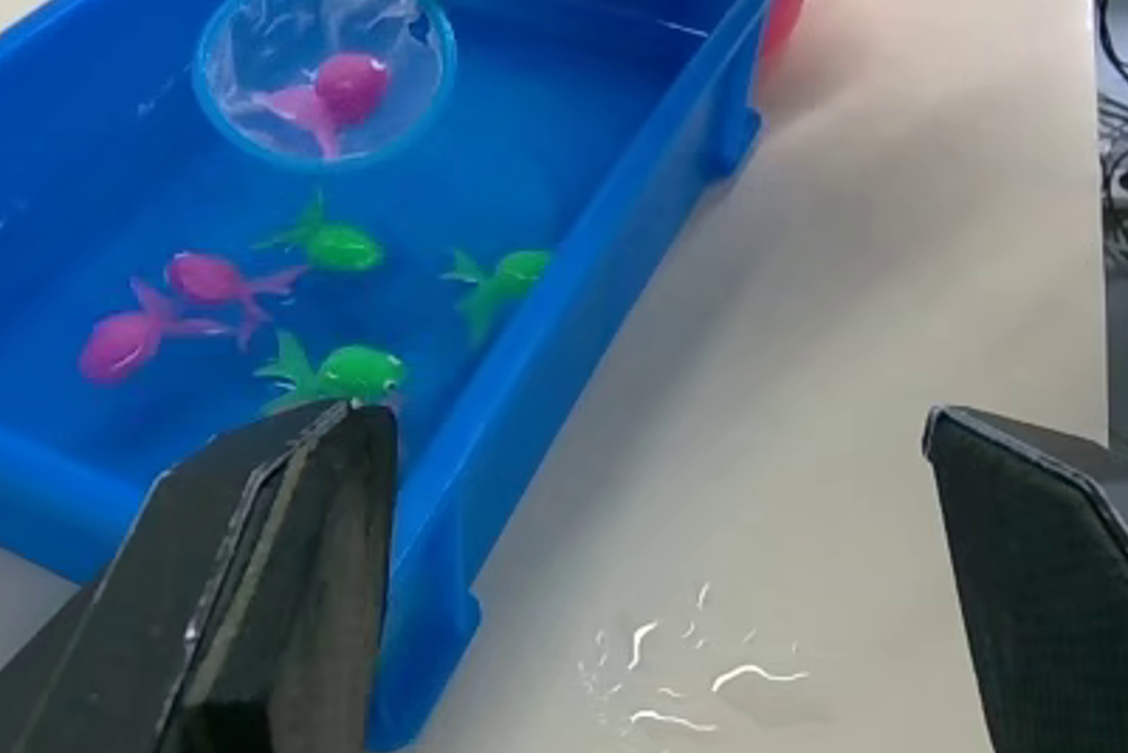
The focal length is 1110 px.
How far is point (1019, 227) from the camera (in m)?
0.420
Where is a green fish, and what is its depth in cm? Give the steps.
Pixel: (362, 376)
Endpoints: (258, 374), (398, 359)
Apparent span = sqrt((398 - 258)^2 + (374 - 359)^2) = 141 px
Real span: about 4.0 cm
Depth = focal length * real span / apparent span = 1110 * 4.0 / 141 = 31.5 cm
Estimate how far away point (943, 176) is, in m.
0.436
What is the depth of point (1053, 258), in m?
0.412
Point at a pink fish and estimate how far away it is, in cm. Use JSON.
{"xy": [122, 342], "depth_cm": 31.4}
